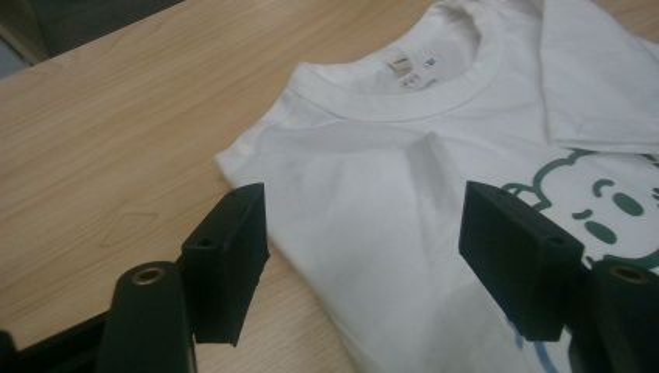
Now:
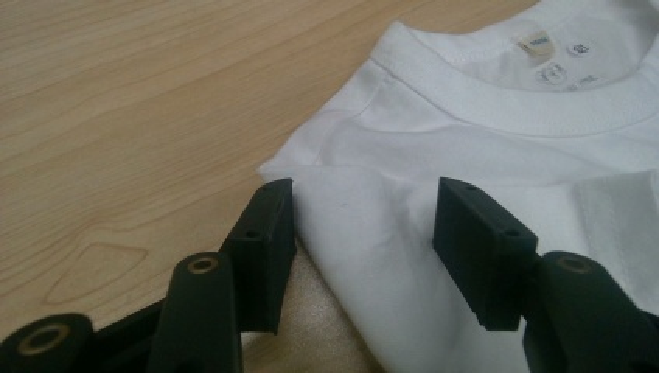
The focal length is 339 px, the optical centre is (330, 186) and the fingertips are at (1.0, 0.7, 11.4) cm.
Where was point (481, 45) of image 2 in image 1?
[363, 68]
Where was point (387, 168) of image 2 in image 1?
[294, 152]
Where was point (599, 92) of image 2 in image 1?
[431, 90]
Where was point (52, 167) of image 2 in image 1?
[98, 174]
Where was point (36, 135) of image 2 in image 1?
[87, 158]
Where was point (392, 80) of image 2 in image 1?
[299, 99]
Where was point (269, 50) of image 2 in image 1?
[227, 88]
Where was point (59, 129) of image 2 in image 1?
[100, 153]
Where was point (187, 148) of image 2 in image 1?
[177, 154]
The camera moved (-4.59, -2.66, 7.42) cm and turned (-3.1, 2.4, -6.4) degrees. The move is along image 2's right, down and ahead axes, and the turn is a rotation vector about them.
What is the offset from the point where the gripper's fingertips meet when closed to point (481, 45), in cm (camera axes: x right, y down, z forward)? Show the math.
In image 1: (363, 68)
Lens distortion: small
Corrected for the turn = (363, 68) rotated by (3.1, -2.4, 6.4) degrees = (363, 51)
Parallax in x = 363 - 481 = -118 px
Pixels from centre = 363 - 330 = 33 px
Depth = (focal length * move right - pixels from centre * move ahead) / parallax = (339 * (-4.59) - 33 * 7.42) / (-118) = (-1556.01 - 244.86) / (-118) = -1800.87 / (-118) = 15.3 cm
Right of the camera = (x - centre x) * depth / focal length = (481 - 330) * 15.3 / 339 = 6.8 cm
Down from the camera = (y - centre y) * depth / focal length = (45 - 186) * 15.3 / 339 = -6.4 cm
From the fingertips = (right, down, depth) - fingertips = (6.8, -6.4, 15.3) - (1.0, 0.7, 11.4) = (5.8, -7.1, 3.9) cm
Would the fingertips close on that exact spot? no
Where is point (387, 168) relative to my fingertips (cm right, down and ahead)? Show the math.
In image 1: (294, 152)
Lens distortion: small
Corrected for the turn = (294, 152) rotated by (3.1, -2.4, 6.4) degrees = (284, 129)
Parallax in x = 284 - 387 = -103 px
Pixels from centre = 284 - 330 = -46 px
Depth = (focal length * move right - pixels from centre * move ahead) / parallax = (339 * (-4.59) - (-46) * 7.42) / (-103) = (-1556.01 - (-341.32)) / (-103) = -1214.69 / (-103) = 11.8 cm
Right of the camera = (x - centre x) * depth / focal length = (387 - 330) * 11.8 / 339 = 2.0 cm
Down from the camera = (y - centre y) * depth / focal length = (168 - 186) * 11.8 / 339 = -0.6 cm
From the fingertips = (right, down, depth) - fingertips = (2.0, -0.6, 11.8) - (1.0, 0.7, 11.4) = (1.0, -1.3, 0.4) cm
Would the fingertips close on that exact spot? maybe
